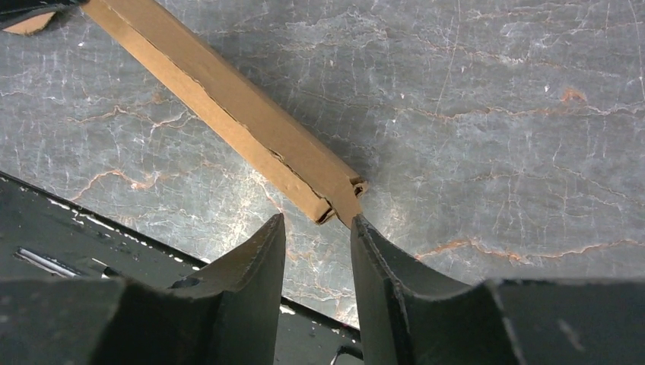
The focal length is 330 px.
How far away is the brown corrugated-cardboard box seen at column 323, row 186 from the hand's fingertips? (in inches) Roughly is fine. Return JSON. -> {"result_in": 1}
